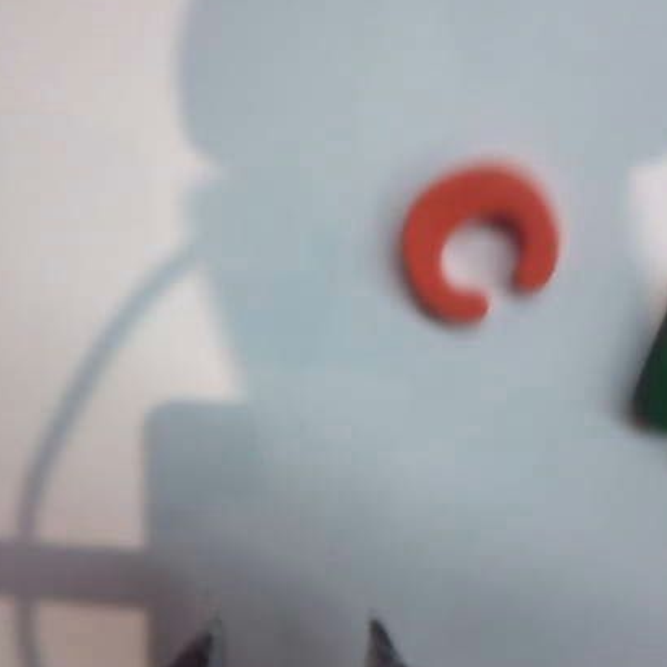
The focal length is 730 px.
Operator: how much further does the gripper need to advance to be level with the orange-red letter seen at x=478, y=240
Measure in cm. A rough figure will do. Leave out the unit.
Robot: 4
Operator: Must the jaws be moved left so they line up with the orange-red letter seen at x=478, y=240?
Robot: No
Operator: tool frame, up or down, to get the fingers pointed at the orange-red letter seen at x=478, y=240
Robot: up
